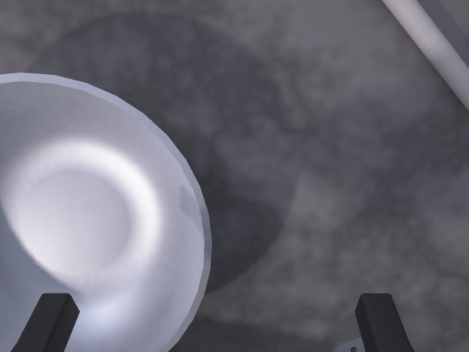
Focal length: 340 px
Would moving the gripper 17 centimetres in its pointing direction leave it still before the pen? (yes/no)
No
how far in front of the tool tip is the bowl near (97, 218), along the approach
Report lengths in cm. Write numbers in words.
Five centimetres
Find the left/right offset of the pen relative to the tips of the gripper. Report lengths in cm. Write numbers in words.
Right: ten centimetres
